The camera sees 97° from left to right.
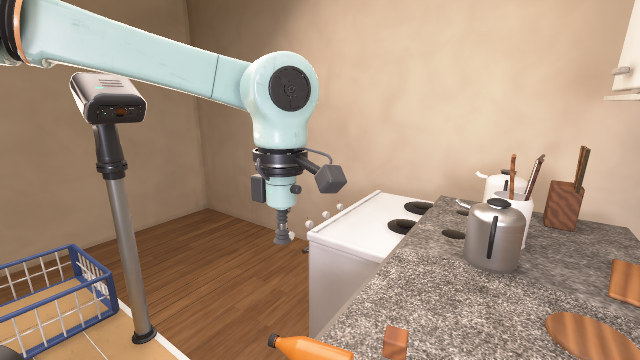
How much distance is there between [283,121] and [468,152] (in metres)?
2.121

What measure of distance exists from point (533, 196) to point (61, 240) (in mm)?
4143

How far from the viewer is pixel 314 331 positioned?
62.51 inches

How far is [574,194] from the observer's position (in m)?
1.363

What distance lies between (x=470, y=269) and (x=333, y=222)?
0.700 m

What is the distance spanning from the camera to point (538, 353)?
722 mm

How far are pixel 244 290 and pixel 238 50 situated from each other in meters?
2.503

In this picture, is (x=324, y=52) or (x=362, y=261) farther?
(x=324, y=52)

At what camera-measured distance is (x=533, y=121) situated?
1.855 metres

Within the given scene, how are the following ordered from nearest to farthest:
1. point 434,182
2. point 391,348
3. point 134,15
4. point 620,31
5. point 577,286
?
point 391,348 < point 577,286 < point 620,31 < point 434,182 < point 134,15

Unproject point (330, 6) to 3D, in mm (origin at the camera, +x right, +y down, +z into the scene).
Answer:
(90, -1491, 2467)

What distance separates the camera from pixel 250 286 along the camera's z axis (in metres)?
2.422

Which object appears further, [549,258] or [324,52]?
[324,52]

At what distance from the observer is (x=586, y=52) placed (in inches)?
64.99

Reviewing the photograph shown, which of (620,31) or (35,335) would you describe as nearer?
(35,335)

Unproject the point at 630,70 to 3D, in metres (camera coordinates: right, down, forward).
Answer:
(1.233, -0.435, 1.140)

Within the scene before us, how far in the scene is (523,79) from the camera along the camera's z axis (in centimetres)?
183.8

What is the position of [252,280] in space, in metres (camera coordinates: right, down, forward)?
(-0.589, 0.877, 2.503)

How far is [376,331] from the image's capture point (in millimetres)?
789

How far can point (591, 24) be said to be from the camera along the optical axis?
161.6 cm

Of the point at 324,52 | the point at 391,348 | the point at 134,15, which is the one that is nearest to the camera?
the point at 391,348

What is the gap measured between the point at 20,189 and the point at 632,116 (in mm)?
4535

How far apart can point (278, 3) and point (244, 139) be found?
1.480 m
